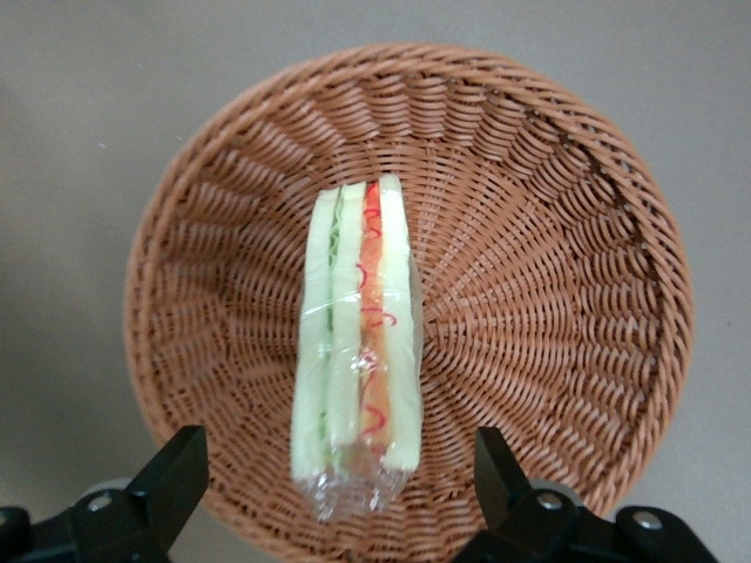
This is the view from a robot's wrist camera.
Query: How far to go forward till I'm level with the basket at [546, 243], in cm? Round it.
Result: 11 cm ahead.
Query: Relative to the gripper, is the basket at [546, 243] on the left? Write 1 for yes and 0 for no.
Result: 0
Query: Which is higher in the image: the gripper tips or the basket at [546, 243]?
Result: The basket at [546, 243] is higher in the image.
